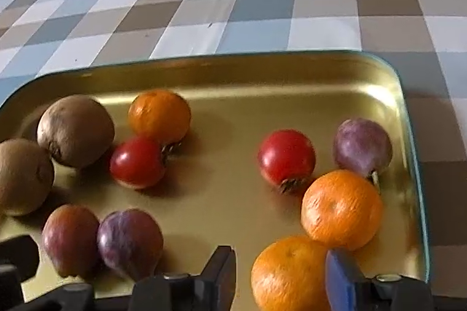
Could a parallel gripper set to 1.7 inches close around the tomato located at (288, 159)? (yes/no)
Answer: Yes.
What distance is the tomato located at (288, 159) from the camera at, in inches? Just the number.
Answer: 10.1
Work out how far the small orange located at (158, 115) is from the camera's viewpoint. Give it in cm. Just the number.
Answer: 28.8
